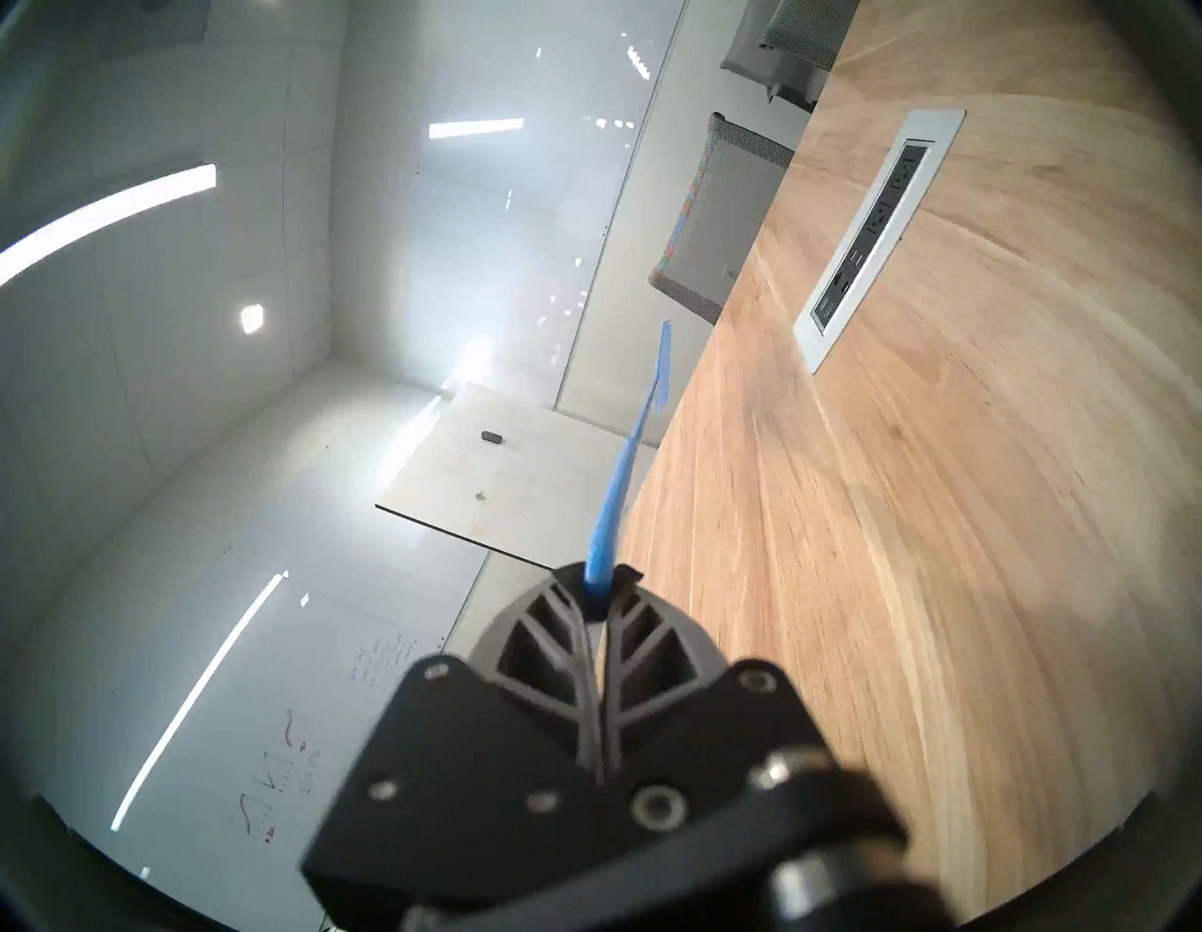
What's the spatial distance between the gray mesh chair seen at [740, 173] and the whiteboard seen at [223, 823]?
264.4 cm.
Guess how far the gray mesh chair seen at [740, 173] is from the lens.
95.5 cm.
